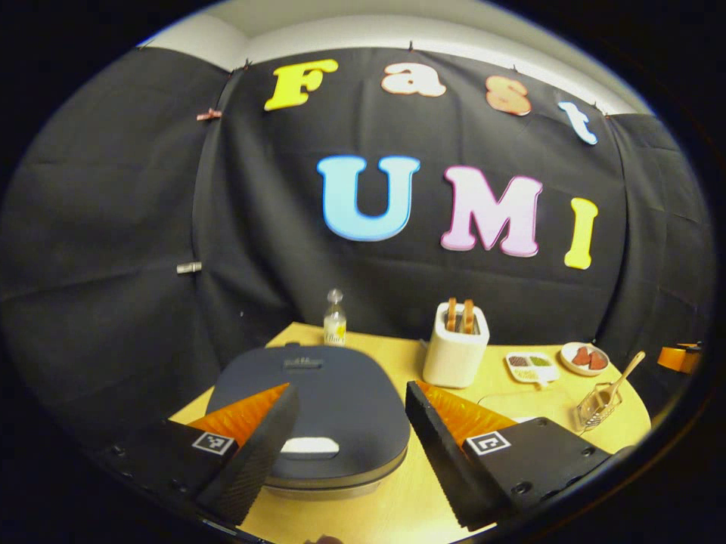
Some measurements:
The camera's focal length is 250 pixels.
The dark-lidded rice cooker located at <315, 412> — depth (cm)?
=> roughly 22.1 centimeters
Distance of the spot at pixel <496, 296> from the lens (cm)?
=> roughly 70.7 centimeters
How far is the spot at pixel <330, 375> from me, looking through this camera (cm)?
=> roughly 29.1 centimeters
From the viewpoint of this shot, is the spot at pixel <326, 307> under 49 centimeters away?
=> no
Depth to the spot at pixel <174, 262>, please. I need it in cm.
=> roughly 66.9 centimeters
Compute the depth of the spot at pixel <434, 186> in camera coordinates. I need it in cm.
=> roughly 69.0 centimeters
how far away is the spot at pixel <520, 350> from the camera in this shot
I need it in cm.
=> roughly 62.3 centimeters
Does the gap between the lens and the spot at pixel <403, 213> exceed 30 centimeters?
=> yes
